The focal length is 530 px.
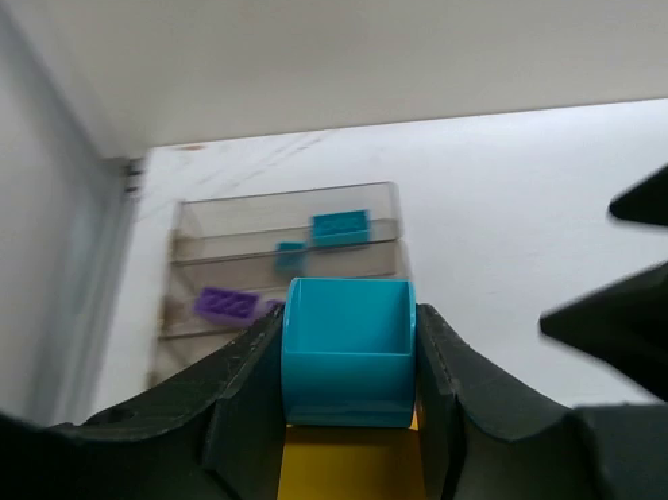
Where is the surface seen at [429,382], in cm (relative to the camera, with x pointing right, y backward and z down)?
(1.8, -10.0, 2.5)

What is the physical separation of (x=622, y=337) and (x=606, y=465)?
177 mm

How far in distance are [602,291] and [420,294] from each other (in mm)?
349

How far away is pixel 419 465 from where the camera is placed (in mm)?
126

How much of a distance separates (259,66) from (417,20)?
19.0cm

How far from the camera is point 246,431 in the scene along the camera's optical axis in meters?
0.095

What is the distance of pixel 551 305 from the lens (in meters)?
0.511

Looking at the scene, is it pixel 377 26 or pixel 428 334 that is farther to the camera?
pixel 377 26

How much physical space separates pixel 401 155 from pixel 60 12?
40.5cm

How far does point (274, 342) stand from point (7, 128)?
0.619 meters

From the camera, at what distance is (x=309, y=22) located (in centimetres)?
58.8

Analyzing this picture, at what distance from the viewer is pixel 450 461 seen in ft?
0.251

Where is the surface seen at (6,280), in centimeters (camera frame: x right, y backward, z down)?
(-33.9, -56.7, 3.2)

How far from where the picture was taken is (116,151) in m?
0.729

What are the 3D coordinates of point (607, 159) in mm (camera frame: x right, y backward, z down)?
(331, -616, -110)

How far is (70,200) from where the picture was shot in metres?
0.734

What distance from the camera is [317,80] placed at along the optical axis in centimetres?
64.7

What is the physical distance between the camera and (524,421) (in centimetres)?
6.6

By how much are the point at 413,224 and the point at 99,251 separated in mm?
366

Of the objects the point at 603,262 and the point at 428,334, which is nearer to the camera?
the point at 428,334

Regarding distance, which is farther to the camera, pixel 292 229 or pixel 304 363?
pixel 292 229

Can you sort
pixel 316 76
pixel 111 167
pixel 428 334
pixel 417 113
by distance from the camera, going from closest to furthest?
pixel 428 334, pixel 316 76, pixel 417 113, pixel 111 167

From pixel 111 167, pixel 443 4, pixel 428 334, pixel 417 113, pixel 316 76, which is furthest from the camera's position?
pixel 111 167
